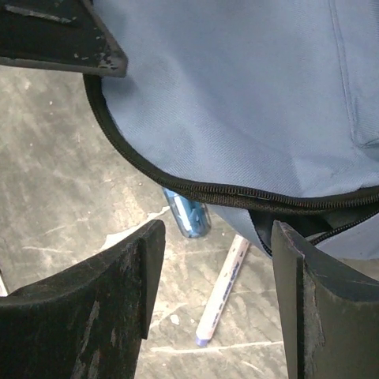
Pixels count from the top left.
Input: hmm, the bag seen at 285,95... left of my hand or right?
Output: right
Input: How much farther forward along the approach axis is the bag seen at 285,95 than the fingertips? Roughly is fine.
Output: 11 centimeters
